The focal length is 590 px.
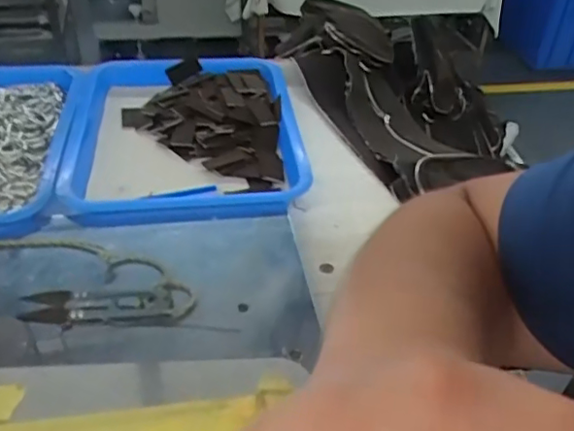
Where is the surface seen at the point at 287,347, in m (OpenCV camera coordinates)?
(0.001, 0.089, 0.394)

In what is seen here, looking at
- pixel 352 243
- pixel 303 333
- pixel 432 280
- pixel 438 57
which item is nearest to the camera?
pixel 432 280

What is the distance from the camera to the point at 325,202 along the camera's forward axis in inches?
22.15

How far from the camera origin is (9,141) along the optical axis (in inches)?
22.46

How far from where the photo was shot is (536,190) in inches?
12.53

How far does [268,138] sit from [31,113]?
247mm

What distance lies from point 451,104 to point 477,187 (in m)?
0.526

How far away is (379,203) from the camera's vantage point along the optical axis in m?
0.556

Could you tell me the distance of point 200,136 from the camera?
0.601m

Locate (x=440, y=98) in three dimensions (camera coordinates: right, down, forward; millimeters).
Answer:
(224, -171, 851)

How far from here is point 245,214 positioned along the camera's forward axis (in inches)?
19.69

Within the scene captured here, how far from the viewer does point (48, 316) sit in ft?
1.324

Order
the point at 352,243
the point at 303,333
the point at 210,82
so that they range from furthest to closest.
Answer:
the point at 210,82, the point at 352,243, the point at 303,333

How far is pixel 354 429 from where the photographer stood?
11.6 cm

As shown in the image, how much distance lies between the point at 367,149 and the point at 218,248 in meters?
0.228

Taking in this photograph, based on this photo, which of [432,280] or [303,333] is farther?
[303,333]

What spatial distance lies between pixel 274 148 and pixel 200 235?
6.26 inches

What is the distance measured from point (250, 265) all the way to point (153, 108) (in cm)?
26.0

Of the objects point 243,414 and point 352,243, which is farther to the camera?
point 352,243

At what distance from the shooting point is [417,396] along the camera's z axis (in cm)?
11.5

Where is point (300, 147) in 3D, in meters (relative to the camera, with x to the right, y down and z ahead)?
(0.014, -0.068, 0.583)

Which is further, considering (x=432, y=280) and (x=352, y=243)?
(x=352, y=243)

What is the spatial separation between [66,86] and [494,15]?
1916 millimetres
